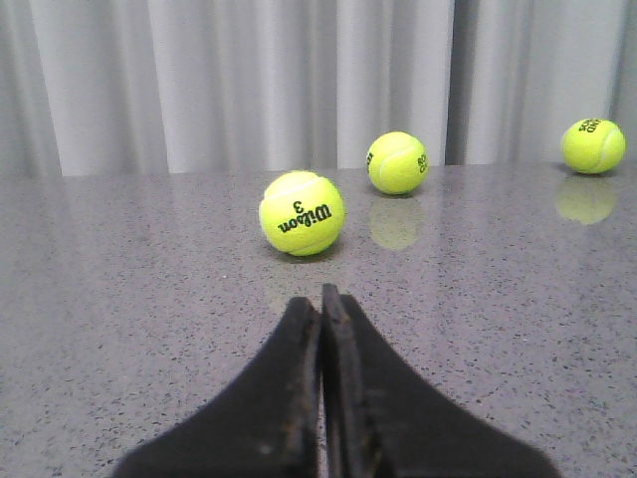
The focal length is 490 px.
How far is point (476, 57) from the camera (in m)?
0.63
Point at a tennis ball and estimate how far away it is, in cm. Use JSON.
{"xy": [302, 209], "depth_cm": 36.5}
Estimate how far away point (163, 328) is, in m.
0.30
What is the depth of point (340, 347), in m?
0.09
